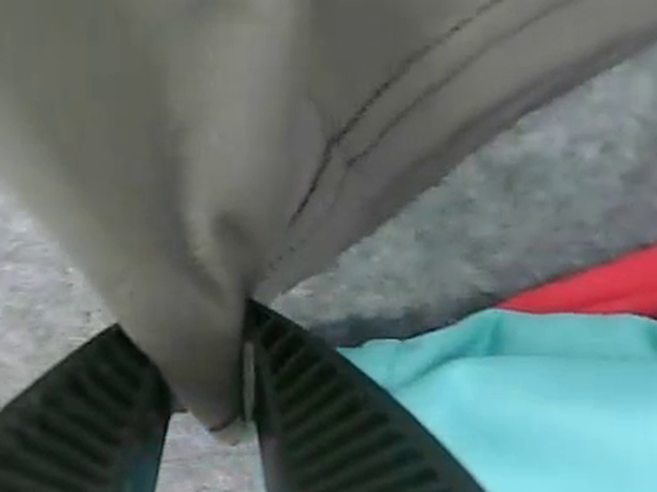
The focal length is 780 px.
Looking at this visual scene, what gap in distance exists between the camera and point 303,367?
0.115 m

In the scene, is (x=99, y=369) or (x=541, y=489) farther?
(x=541, y=489)

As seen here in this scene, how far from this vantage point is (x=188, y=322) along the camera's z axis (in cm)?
12.4

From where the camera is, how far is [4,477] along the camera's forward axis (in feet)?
0.286

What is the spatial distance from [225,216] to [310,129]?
0.081 feet

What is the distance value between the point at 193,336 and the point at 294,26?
0.061 metres

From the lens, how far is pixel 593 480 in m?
0.157

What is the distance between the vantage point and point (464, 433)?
0.157 meters

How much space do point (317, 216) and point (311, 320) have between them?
0.040 meters

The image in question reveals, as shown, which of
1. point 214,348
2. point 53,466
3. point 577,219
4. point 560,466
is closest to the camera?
point 53,466

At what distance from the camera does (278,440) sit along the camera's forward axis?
0.332ft

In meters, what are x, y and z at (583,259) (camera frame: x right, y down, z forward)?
(0.058, 0.003, 0.185)

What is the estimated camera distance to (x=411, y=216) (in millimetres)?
178

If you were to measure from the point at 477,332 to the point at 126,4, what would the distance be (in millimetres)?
98

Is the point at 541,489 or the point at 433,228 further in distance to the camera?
the point at 433,228

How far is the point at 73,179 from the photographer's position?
13.6 centimetres

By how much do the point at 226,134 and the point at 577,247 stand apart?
0.087m

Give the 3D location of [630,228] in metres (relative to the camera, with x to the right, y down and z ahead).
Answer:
(0.067, -0.004, 0.181)

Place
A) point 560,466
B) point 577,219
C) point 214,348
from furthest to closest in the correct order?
point 577,219 > point 560,466 > point 214,348

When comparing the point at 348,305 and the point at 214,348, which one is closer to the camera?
the point at 214,348

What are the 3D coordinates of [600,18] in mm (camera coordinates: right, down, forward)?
(50, -42, 147)

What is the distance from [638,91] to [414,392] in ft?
0.252

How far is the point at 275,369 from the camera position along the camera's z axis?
0.381ft
